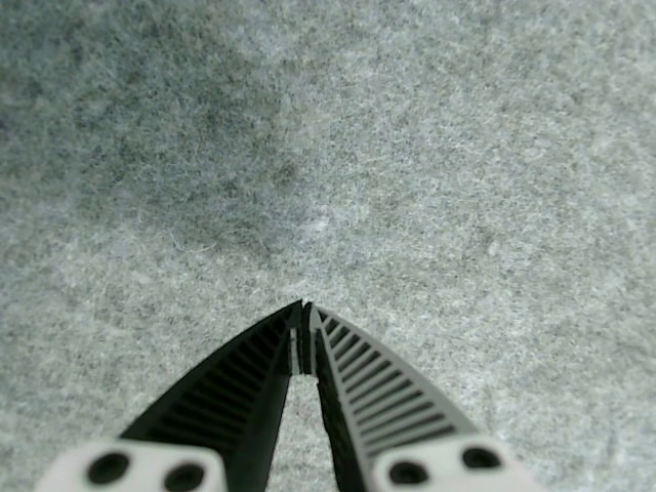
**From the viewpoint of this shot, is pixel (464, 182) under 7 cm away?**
no

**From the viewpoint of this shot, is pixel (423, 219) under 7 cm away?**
no

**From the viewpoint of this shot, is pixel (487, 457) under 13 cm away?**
yes

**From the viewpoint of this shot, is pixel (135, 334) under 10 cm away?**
no

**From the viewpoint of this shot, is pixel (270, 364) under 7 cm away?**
no

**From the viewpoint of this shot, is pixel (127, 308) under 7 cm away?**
no

